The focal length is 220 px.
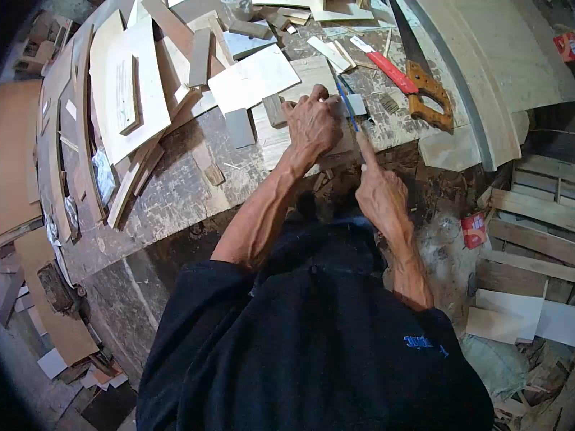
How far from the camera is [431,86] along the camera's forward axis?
0.345m

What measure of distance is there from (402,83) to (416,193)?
3.600 ft

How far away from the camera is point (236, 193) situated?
1.469 feet

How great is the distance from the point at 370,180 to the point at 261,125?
22.9 cm

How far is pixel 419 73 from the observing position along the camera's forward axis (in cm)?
34.3

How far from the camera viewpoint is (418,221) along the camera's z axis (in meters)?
1.282

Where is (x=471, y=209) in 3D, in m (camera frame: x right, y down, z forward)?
(1.336, -0.039, 1.198)

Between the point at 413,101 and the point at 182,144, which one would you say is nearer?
the point at 413,101

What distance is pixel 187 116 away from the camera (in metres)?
0.417

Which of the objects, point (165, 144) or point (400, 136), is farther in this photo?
point (165, 144)

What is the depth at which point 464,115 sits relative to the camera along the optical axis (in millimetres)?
369

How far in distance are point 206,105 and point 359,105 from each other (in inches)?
12.48

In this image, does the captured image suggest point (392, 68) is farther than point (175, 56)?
No

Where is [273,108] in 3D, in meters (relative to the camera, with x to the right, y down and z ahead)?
(-0.029, -0.198, 0.374)

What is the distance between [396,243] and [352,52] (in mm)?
407

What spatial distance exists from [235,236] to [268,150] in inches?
7.55

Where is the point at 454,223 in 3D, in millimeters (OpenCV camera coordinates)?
(1189, 60, 1245)

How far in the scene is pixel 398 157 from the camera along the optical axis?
1218mm

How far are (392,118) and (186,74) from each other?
0.472 m

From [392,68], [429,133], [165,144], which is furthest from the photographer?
[165,144]

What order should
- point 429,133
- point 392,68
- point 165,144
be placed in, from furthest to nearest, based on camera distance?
point 165,144 > point 429,133 > point 392,68

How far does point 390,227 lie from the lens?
0.950 ft

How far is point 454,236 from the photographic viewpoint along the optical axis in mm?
1258
